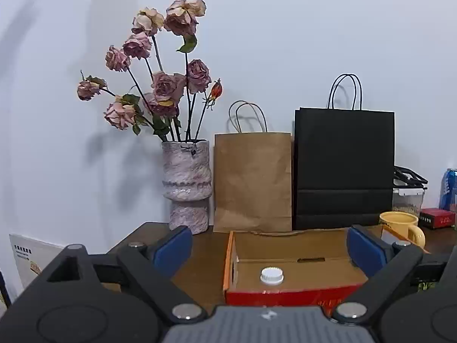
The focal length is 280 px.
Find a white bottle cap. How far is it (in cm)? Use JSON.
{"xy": [271, 275], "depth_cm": 46.5}
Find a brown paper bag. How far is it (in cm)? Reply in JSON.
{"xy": [253, 182], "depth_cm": 72.7}
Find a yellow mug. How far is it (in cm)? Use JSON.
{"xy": [402, 227], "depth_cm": 56.0}
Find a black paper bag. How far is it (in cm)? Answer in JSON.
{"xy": [344, 168], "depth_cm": 68.4}
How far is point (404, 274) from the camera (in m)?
0.074
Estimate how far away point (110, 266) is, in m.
0.081
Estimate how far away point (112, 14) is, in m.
0.744
